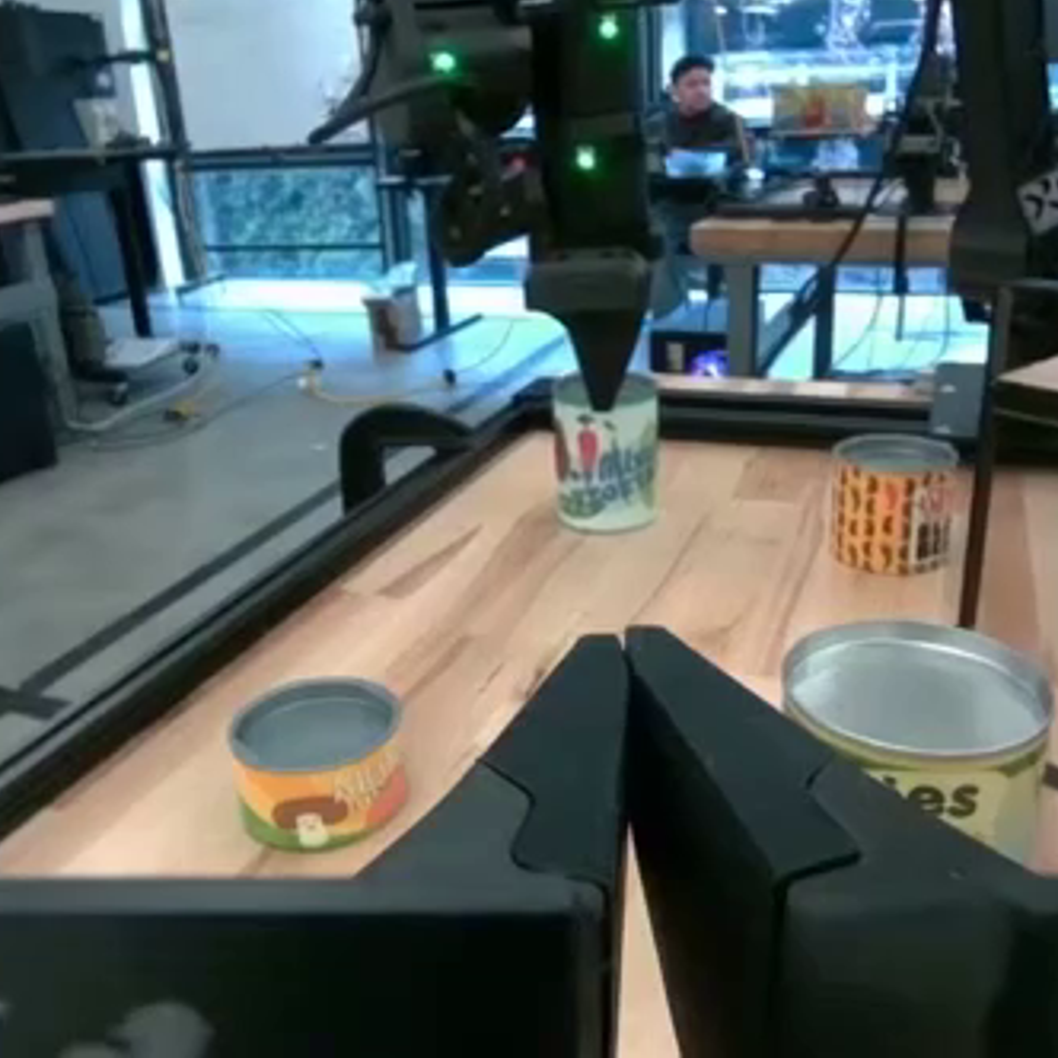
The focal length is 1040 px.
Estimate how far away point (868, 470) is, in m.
0.536
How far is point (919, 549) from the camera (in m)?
0.539
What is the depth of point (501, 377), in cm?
378.1
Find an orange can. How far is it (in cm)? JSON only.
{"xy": [890, 470], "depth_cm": 53.3}
